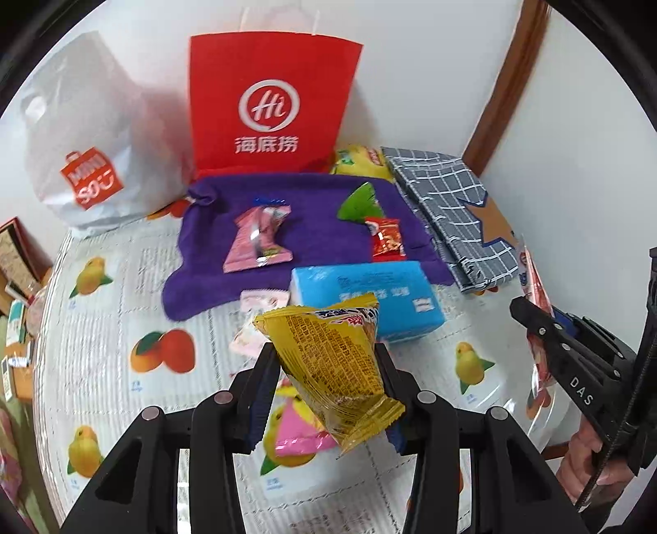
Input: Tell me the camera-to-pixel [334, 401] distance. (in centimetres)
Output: 8.7
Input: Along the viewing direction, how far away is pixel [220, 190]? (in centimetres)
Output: 36.0
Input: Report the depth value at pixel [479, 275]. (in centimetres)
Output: 34.2
